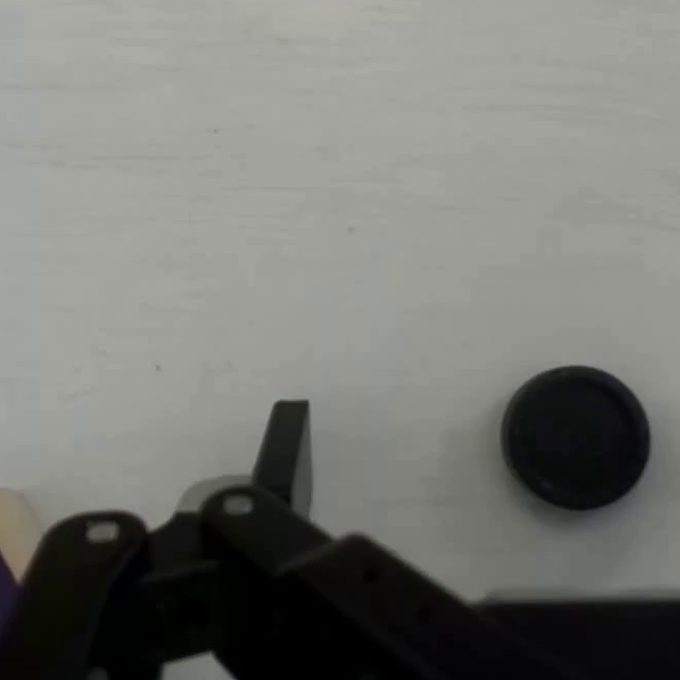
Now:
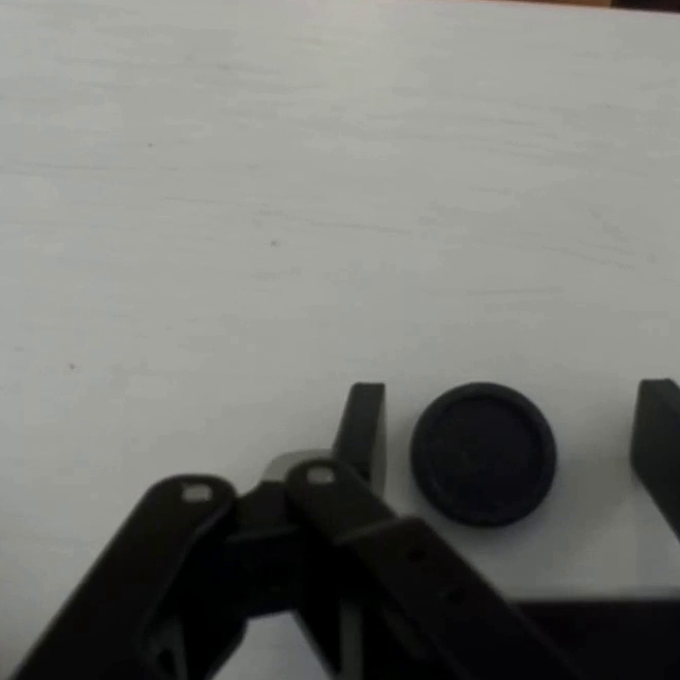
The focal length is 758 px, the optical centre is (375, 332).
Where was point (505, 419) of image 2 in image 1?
[599, 401]
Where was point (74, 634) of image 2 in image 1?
on the gripper
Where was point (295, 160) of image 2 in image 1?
[365, 141]
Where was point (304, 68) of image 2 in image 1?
[367, 40]
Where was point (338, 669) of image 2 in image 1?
on the gripper
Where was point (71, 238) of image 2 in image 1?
[143, 235]
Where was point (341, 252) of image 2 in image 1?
[419, 236]
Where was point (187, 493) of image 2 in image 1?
on the gripper
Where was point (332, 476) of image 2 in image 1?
on the gripper
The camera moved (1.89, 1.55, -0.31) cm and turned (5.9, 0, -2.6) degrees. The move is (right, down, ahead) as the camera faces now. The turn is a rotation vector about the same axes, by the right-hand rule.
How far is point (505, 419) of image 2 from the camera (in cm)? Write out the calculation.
Same point in image 1: (599, 401)
Lens distortion: small
Without the rotation = (599, 401) rotated by (-5.9, 0, 2.6) degrees = (597, 491)
Disparity in x = 597 - 505 = 92 px
Pixels from centre = 597 - 375 = 222 px
Depth = (focal length * move right - pixels from centre * move ahead) / disparity = (758 * 1.89 - 222 * (-0.31)) / 92 = (1432.62 - (-68.82)) / 92 = 1501.44 / 92 = 16.3 cm
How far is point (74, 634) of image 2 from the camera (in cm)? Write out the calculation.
Same point in image 1: it moves with the camera, so can't triangulate
Estimated depth: about 8.7 cm
